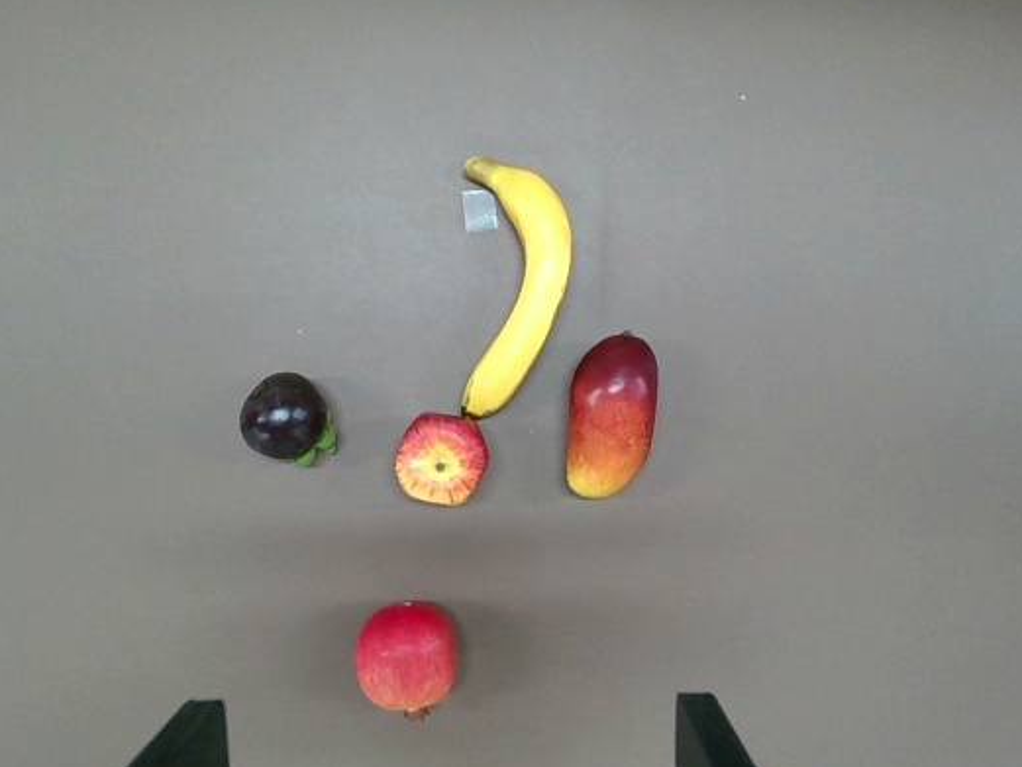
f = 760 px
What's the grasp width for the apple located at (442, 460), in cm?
6.4cm
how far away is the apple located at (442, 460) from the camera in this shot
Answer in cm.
53.0cm
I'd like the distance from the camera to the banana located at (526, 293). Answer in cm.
54.7cm
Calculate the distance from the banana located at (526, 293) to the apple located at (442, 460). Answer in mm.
134mm
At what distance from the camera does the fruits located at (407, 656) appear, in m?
0.537m
